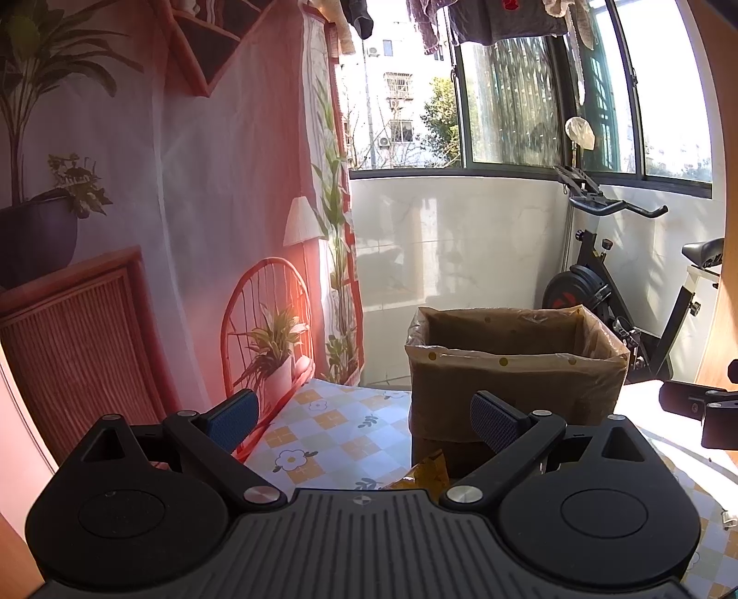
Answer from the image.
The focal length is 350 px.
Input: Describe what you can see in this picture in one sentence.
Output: A black gripper faces a brown, open-topped box on a checked, flowered cloth, with a yellow packet in front of it, a printed backdrop of plants and furniture on the left, and an exercise bike by the windows behind.
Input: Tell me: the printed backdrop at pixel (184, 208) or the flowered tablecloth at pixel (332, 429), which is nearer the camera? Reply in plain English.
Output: The printed backdrop is the nearer one.
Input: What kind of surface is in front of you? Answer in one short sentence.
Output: It is a surface covered with a checked cloth with a flower pattern.
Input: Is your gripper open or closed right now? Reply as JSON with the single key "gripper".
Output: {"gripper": "open"}
